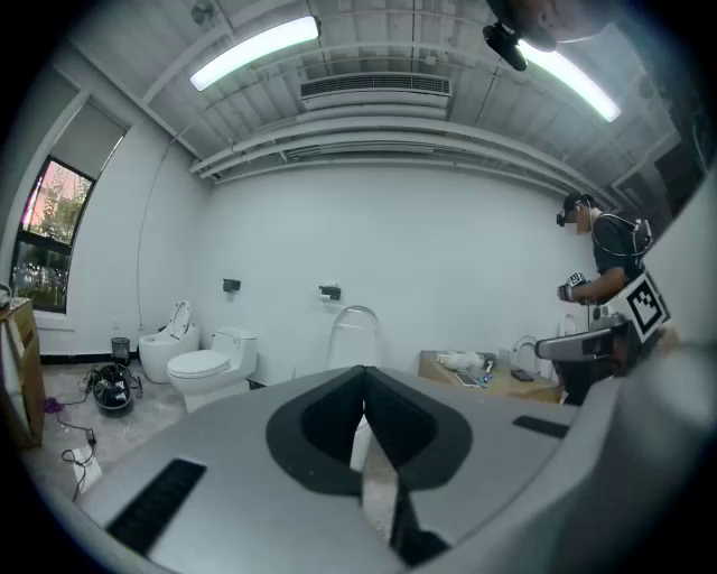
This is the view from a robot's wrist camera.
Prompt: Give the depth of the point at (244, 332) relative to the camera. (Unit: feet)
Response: Approximately 4.2 ft.

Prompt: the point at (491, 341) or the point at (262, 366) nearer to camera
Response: The point at (491, 341).

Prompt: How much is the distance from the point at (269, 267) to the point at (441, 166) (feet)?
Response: Approximately 7.0 ft.

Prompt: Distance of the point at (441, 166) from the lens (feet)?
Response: Approximately 5.0 ft.

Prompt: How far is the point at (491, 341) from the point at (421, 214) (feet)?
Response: Approximately 4.3 ft.

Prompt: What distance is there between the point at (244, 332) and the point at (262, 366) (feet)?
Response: Approximately 1.4 ft.

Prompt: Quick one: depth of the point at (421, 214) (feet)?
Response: Approximately 4.8 ft.

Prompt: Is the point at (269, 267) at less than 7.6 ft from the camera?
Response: Yes.

